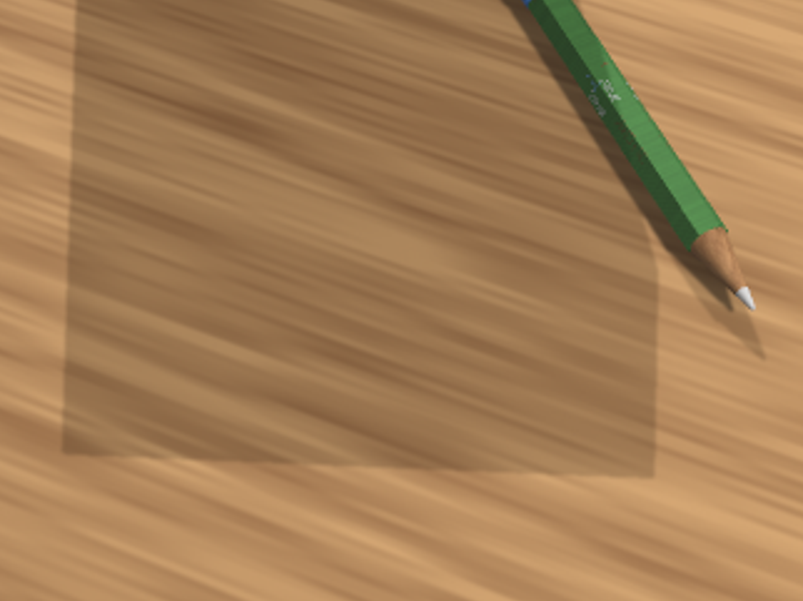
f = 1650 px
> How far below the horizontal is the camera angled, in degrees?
60
